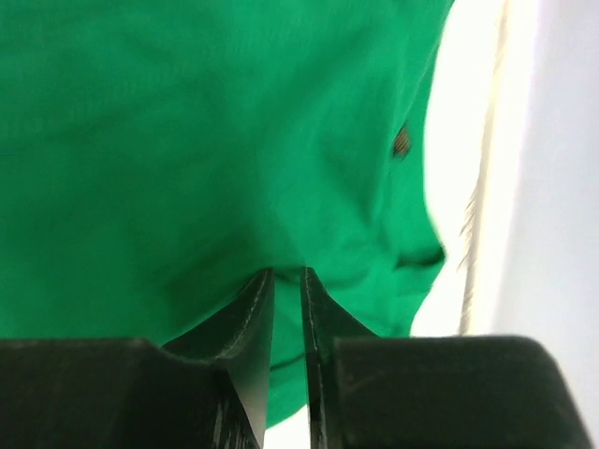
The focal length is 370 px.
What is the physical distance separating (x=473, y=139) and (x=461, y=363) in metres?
0.195

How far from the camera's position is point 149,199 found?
0.387ft

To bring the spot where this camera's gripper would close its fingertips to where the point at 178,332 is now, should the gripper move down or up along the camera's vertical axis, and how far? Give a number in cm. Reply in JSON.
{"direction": "down", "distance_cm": 2.0}

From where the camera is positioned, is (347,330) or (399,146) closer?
(347,330)

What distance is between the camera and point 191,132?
0.382ft

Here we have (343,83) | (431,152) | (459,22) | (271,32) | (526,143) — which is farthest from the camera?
(526,143)

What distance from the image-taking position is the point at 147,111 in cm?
10.9

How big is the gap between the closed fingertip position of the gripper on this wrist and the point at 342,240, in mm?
30

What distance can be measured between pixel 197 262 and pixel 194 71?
6.3 cm

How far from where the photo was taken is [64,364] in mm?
33

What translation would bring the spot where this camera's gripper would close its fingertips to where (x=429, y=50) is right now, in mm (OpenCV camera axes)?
(60, -94, 5)

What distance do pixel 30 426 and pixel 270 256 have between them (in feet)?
0.376

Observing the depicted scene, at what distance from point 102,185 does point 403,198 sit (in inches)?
5.26

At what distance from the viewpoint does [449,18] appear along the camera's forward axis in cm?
15.5

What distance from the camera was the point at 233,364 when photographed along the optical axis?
63 mm

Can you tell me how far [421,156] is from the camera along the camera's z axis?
7.11 inches

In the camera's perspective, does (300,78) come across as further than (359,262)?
No

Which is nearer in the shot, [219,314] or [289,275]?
[219,314]

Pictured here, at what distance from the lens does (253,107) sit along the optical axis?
122 mm

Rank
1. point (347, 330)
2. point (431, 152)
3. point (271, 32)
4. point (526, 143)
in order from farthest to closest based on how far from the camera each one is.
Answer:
point (526, 143) > point (431, 152) > point (271, 32) > point (347, 330)

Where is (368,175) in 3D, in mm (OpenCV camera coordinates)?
(28, -22, 157)

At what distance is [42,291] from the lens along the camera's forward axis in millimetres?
111

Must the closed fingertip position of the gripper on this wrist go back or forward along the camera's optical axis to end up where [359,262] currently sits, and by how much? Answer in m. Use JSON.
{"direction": "forward", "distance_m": 0.026}

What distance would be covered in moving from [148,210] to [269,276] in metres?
0.047

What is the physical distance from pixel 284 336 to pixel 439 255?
0.344 feet

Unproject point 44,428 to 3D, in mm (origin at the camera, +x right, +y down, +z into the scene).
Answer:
(-21, 16, 30)

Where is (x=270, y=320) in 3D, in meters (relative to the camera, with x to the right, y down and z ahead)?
(-0.011, 0.031, 0.122)
